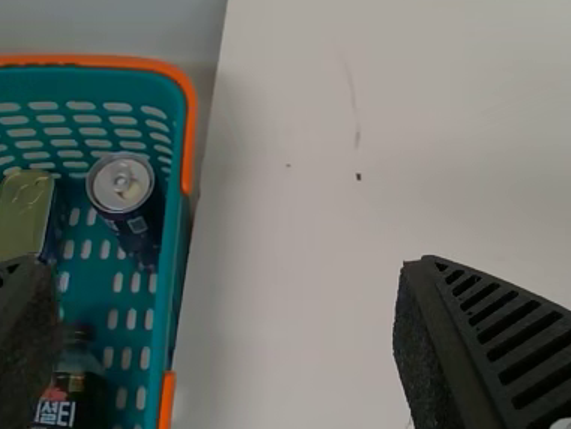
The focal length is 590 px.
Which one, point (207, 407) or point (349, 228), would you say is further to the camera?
point (349, 228)

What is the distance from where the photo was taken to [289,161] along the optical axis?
0.481 m

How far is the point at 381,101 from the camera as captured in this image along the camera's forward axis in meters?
0.503

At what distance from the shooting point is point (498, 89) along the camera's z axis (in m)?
0.508

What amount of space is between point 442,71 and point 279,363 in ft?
0.946

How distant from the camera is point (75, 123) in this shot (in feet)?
1.731

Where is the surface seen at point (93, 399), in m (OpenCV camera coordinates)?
(-0.163, 0.157, 0.488)

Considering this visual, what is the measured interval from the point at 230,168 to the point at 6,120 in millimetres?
216

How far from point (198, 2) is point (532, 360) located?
1.950 feet

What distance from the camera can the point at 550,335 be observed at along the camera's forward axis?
3.58 inches

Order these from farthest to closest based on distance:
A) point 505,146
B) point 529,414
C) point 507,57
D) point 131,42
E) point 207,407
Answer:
point 131,42 → point 507,57 → point 505,146 → point 207,407 → point 529,414

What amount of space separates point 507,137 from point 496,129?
0.034ft

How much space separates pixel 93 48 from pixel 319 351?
47.3cm

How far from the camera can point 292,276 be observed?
444 mm

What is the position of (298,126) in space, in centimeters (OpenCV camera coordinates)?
(1.1, -7.4, 49.3)

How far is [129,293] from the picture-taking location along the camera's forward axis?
1.894 feet

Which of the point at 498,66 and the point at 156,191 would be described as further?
the point at 498,66

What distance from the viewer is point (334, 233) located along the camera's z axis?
18.00 inches

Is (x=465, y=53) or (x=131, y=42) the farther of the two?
(x=131, y=42)

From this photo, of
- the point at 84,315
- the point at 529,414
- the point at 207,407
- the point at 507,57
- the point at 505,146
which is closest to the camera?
the point at 529,414

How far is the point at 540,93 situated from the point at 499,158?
0.076 m

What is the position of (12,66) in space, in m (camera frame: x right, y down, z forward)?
(-0.223, -0.121, 0.469)

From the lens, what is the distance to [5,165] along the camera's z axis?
56.8 centimetres
